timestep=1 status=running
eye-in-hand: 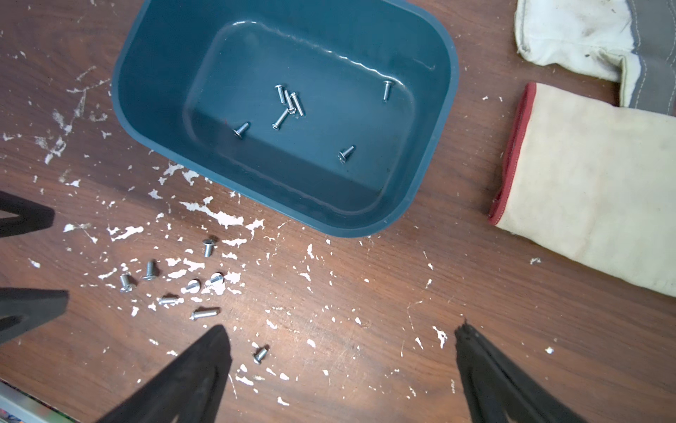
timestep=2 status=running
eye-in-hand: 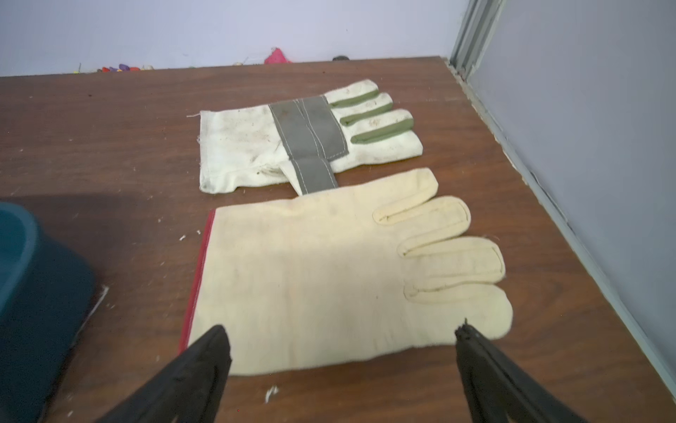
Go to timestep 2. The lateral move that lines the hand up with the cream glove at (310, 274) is 25 mm left.
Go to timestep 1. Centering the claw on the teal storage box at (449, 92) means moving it 74 mm right and 80 mm up.
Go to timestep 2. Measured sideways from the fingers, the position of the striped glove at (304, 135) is 45 mm left.
